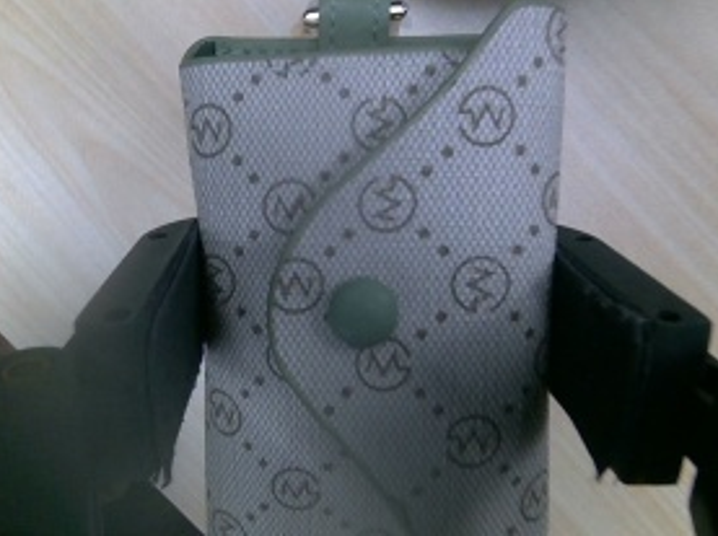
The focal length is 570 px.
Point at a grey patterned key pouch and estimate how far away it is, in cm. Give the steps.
Pixel: (371, 138)
Endpoints: (208, 261), (550, 261)
Apparent size = 550 - 208 = 342 px
Actual size ~ 5.1 cm
Depth = focal length * actual size / apparent size = 570 * 5.1 / 342 = 8.5 cm
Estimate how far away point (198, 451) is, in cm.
21.2
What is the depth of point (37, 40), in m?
0.179
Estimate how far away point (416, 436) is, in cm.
8.5
